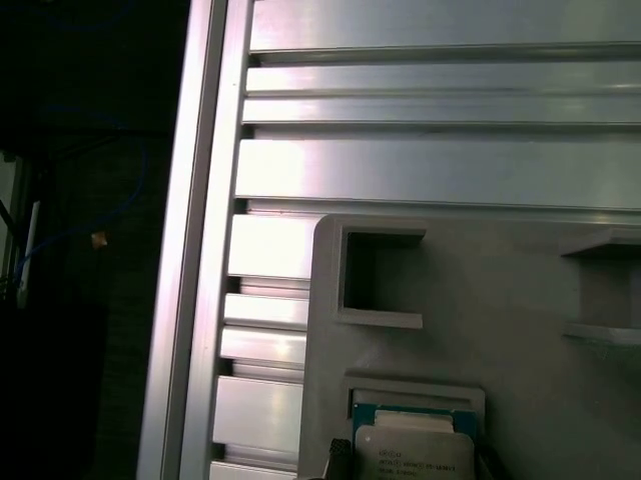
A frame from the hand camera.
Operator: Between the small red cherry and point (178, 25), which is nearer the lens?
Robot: Not in the image
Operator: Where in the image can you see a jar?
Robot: No jar in this image
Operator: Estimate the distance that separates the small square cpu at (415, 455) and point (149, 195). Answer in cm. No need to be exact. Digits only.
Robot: 109
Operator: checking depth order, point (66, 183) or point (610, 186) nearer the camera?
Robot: point (610, 186)
